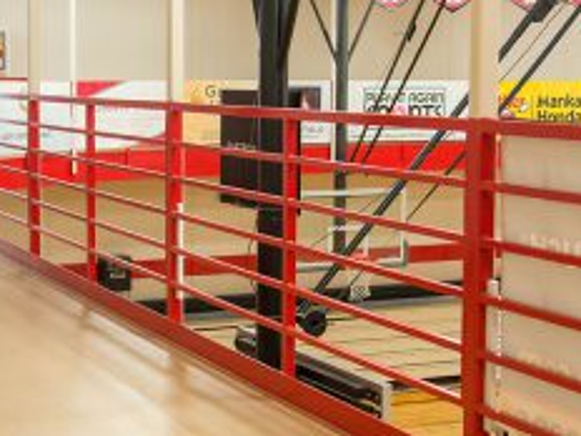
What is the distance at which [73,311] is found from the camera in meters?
6.32

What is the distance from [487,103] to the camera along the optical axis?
3841 millimetres

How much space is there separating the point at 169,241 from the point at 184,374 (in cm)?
86

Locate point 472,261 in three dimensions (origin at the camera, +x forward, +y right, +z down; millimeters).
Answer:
(3686, 475, 115)

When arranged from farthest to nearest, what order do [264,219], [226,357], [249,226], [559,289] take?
1. [249,226]
2. [264,219]
3. [226,357]
4. [559,289]

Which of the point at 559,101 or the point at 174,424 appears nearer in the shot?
the point at 174,424

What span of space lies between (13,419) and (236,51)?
37.6ft

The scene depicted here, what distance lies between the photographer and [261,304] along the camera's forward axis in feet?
18.4

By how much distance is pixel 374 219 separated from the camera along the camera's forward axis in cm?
414

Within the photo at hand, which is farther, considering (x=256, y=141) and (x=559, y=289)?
(x=256, y=141)

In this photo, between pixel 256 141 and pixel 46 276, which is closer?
pixel 256 141

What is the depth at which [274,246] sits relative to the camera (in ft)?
17.3

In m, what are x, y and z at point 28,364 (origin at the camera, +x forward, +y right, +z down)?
(5.19, -0.99, 0.56)

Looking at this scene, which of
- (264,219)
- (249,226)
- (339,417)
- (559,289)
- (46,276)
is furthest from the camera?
(249,226)

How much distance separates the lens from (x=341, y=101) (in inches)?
350

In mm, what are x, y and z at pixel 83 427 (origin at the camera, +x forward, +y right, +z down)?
(4321, -651, 660)

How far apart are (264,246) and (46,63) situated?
9.37 meters

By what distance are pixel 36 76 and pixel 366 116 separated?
177 inches

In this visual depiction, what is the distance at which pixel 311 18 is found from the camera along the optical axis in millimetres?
15802

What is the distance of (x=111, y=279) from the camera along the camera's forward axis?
298 inches

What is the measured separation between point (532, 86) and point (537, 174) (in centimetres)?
1110

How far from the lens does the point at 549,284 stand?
3.53 m

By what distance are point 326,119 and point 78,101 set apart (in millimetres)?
2658
